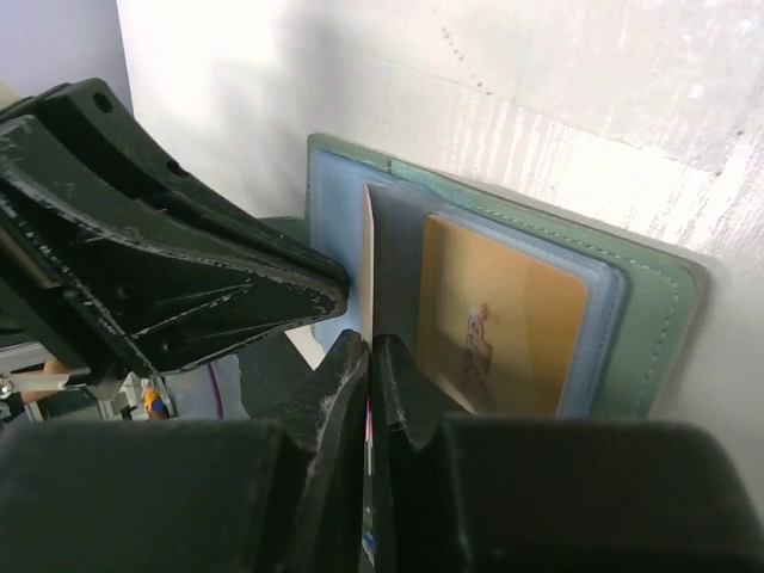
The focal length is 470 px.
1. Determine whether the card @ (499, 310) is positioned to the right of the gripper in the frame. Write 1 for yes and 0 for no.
1
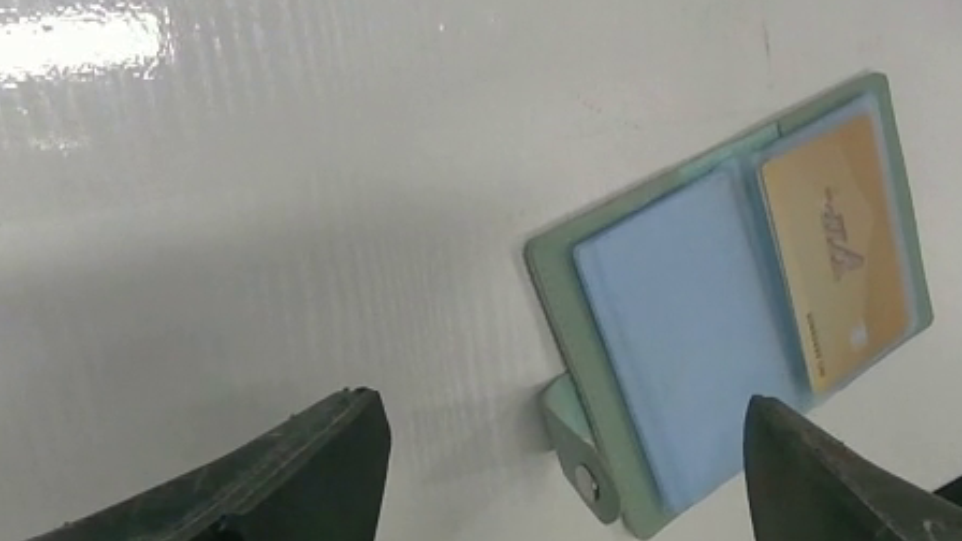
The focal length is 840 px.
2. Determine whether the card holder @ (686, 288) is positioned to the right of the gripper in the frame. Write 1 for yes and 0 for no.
1
